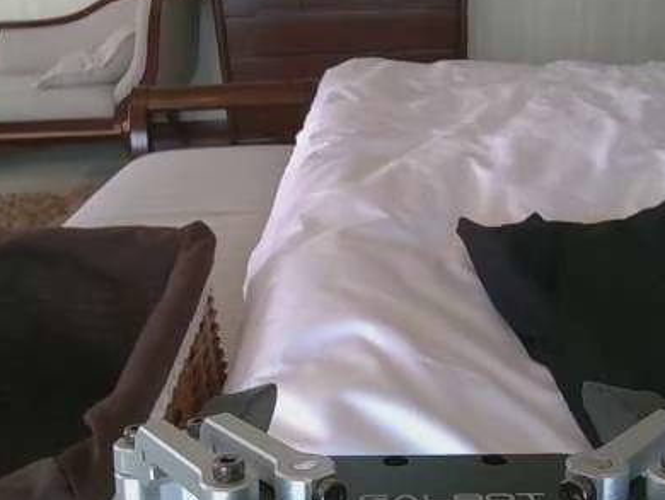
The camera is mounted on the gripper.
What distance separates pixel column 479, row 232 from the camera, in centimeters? 57.0 cm
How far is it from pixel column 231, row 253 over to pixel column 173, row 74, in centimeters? 224.7 cm
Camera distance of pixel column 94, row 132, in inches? 115.3 in
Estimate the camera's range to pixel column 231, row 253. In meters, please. 1.050 m
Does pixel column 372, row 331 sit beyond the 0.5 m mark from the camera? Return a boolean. false
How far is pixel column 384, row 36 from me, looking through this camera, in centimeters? 302.4 cm
